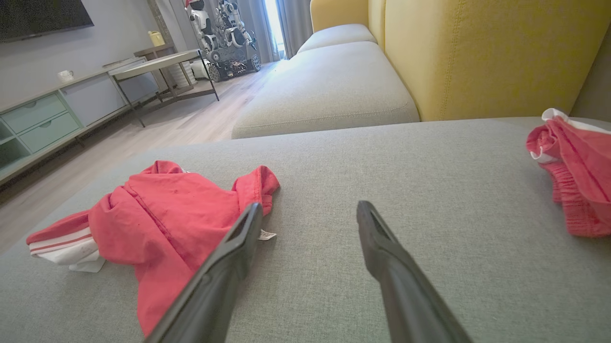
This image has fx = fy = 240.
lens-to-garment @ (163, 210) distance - 266 mm.
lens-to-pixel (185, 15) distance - 3248 mm.
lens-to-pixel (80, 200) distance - 462 mm.
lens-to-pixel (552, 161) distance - 232 mm.
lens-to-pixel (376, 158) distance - 354 mm.
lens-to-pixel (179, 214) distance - 259 mm.
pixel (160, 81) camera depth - 2701 mm.
